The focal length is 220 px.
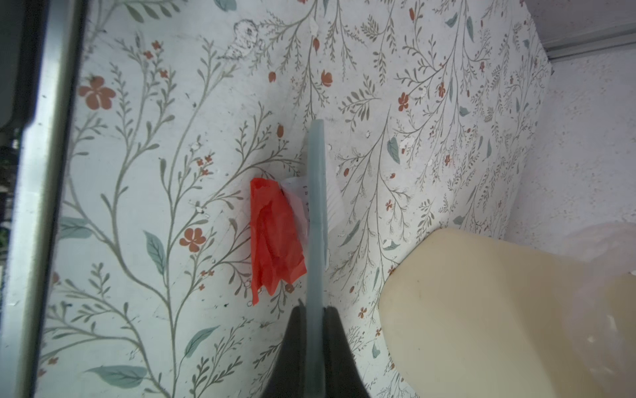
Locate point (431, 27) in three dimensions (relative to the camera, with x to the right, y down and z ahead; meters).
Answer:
(0.129, -0.175, 0.250)

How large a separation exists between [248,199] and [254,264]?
4.7cm

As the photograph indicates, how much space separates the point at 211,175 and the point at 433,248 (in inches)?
11.05

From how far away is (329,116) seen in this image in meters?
0.199

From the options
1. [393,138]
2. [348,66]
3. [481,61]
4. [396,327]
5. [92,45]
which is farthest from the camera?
[481,61]

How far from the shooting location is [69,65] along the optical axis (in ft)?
0.366

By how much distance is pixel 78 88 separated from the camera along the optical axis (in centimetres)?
11.4

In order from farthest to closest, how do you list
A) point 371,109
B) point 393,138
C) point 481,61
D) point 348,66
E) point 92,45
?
point 481,61, point 393,138, point 371,109, point 348,66, point 92,45

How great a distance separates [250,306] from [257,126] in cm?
14.0

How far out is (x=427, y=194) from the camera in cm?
30.7

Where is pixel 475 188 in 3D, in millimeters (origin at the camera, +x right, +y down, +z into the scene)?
(278, -9, 387)

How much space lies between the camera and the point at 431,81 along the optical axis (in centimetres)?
26.7

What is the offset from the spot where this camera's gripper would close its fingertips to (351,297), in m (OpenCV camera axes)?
(0.043, 0.062, 0.166)

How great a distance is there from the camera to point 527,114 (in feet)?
1.500

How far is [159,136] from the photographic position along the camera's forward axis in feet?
0.445

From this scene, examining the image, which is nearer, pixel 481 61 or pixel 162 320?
pixel 162 320

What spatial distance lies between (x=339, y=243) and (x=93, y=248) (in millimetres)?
187

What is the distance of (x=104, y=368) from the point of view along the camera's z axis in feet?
0.466

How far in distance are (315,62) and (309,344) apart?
18.3 centimetres

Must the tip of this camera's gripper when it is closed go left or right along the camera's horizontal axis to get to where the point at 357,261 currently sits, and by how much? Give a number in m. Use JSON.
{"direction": "right", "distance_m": 0.049}

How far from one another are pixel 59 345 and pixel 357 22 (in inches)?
11.73

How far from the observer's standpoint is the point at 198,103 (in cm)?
14.4

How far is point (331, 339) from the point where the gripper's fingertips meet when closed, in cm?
2.3

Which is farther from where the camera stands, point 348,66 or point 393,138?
point 393,138

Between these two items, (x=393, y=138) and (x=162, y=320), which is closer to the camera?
(x=162, y=320)

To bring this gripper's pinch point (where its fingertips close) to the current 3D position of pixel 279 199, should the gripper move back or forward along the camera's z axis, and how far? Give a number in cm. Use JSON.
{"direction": "forward", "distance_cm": 8.0}

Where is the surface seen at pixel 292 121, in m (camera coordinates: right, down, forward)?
(-0.019, -0.055, 0.181)
